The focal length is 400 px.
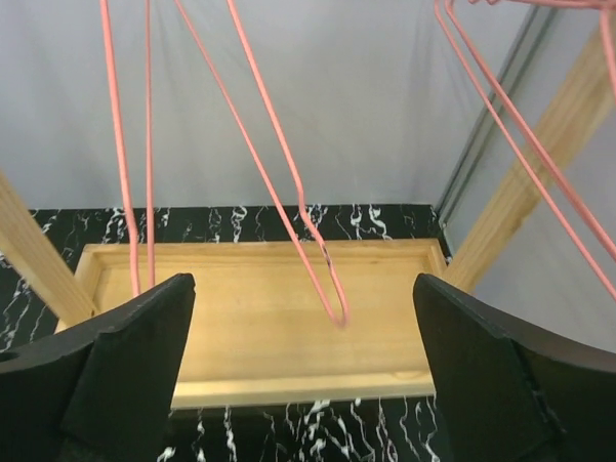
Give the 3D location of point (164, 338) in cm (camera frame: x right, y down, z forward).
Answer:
(-4.2, 3.2, 11.8)

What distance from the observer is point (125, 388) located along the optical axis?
9.3 cm

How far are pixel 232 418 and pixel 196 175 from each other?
39.4cm

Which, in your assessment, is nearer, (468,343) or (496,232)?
(468,343)

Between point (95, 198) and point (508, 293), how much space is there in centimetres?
70.9

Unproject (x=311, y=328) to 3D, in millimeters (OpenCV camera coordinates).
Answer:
(5, 147, 608)

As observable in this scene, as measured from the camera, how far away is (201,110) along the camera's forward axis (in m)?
0.59

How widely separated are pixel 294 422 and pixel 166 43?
519 millimetres

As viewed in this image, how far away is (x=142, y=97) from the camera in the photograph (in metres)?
0.56

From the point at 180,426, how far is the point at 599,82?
571mm

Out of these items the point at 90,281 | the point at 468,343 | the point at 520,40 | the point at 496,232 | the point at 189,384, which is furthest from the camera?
the point at 90,281

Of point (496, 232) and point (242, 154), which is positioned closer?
point (496, 232)

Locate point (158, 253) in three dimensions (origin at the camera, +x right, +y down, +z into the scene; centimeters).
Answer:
(-23.9, 3.6, 63.9)

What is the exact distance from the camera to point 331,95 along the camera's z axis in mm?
592

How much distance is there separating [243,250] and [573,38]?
52.1cm

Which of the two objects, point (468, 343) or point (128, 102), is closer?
point (468, 343)

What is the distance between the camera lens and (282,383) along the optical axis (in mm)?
507

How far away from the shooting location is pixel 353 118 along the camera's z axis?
2.057 ft

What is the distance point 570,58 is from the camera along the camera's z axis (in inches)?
18.56

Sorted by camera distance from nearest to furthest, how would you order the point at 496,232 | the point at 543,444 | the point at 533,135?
the point at 543,444 → the point at 533,135 → the point at 496,232

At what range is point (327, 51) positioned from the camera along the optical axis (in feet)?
1.76

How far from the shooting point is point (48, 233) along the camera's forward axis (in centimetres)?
69.1

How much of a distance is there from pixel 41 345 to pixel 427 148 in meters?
0.68
